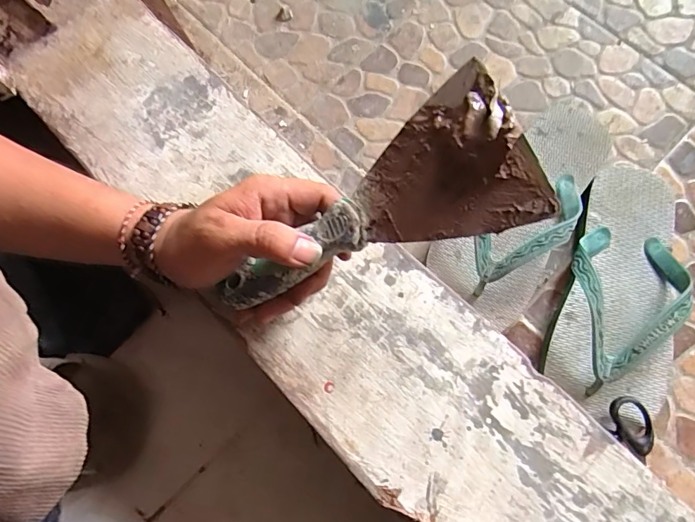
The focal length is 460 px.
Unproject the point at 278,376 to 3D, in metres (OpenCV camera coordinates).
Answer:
(-0.045, 0.076, 0.306)

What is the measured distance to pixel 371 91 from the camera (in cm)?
53.4

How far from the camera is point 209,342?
1.413 feet

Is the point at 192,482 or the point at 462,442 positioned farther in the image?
the point at 192,482

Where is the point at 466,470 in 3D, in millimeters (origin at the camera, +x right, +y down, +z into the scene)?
(74, 129, 280)

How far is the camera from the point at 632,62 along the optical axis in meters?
0.530

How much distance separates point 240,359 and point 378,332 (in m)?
0.173

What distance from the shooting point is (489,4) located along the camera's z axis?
0.560 meters

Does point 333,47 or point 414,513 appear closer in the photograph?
point 414,513

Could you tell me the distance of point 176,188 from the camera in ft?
1.148

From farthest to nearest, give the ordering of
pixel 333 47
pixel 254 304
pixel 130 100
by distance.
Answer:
pixel 333 47
pixel 130 100
pixel 254 304

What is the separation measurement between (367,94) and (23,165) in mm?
356

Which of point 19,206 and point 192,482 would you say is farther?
point 192,482

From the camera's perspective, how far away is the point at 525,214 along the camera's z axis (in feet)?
0.702

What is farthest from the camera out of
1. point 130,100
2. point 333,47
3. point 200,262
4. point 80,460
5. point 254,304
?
point 333,47

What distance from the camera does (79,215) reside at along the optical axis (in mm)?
282

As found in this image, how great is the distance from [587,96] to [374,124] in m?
0.253

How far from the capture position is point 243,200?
266 millimetres

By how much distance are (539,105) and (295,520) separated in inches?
19.27

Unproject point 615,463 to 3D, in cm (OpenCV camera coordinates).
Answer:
(16.5, 12.4, 27.4)

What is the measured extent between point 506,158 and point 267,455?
12.59 inches

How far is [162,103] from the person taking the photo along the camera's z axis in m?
0.370

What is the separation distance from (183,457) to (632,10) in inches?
28.03
